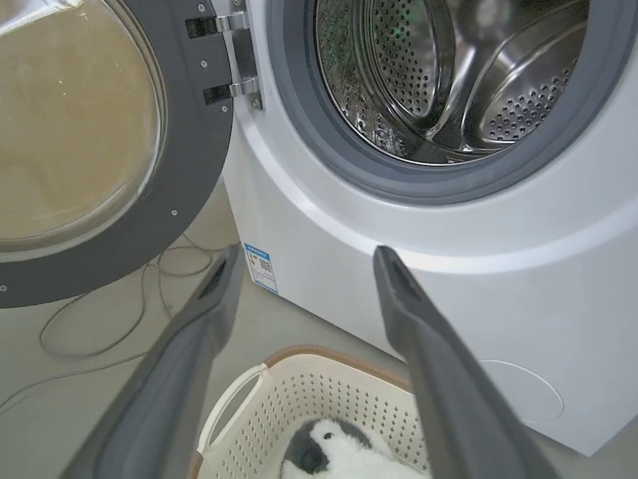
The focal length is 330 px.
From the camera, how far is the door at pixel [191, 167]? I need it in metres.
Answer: About 0.425 m.
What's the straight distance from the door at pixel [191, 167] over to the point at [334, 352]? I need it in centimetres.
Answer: About 30.6 cm.
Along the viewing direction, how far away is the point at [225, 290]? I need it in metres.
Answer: About 0.089 m.
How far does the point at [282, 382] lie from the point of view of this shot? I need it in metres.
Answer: About 0.434 m.
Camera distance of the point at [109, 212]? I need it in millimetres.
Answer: About 385 mm.
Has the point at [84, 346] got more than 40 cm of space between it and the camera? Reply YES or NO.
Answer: YES.
